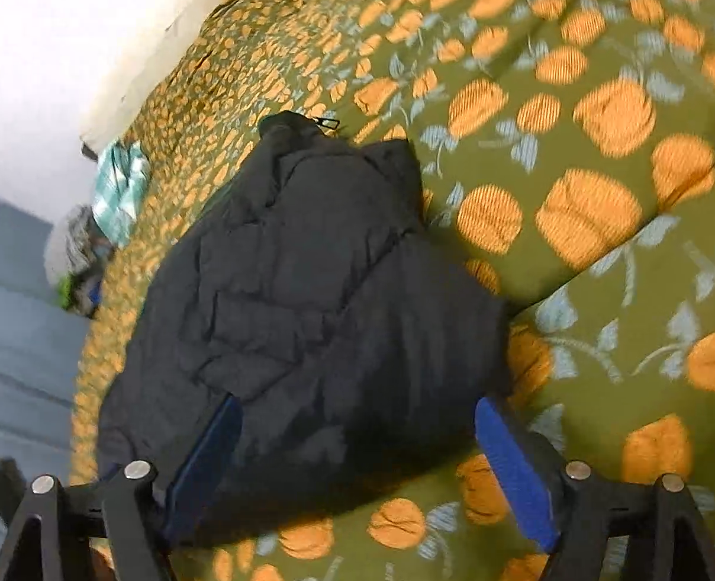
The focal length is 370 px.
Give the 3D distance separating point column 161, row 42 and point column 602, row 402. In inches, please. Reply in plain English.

Point column 161, row 42 and point column 602, row 402 sit about 72.7 in from each other.

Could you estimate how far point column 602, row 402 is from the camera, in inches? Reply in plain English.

From the lens, point column 602, row 402 is about 4.5 in away.

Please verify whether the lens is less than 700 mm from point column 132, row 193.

no

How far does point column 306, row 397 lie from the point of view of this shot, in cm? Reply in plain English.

From where the picture was taken, point column 306, row 397 is about 15.0 cm away.

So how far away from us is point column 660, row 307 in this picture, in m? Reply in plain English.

The estimated depth of point column 660, row 307 from the camera is 0.108 m.

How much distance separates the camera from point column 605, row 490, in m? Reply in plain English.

Point column 605, row 490 is at a depth of 0.060 m.

